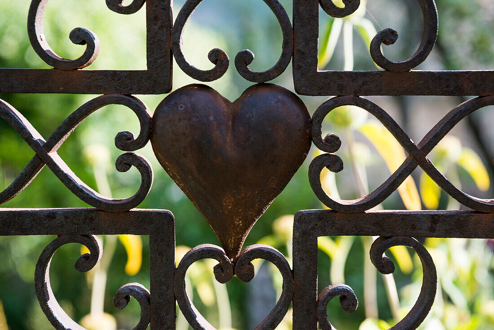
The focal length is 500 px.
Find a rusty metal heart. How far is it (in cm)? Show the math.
Position in the image: (232, 152)
Edges: (227, 254), (248, 88)
Size in pixels = √((248 - 227)² + (254 - 88)²) = 167 px
Real size ≈ 12.2 cm
Distance from the camera = focal length · real size / size in pixels = 500 · 12.2 / 167 = 36.5 cm
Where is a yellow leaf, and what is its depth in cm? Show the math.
Position in the image: (393, 161)
Edges: (370, 121), (419, 209)
Size in pixels = √((419 - 370)² + (209 - 121)²) = 101 px
Real size ≈ 10.3 cm
Distance from the camera = focal length · real size / size in pixels = 500 · 10.3 / 101 = 51.0 cm
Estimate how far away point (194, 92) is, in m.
0.366
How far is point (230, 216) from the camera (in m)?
0.373
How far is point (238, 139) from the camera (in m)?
0.362
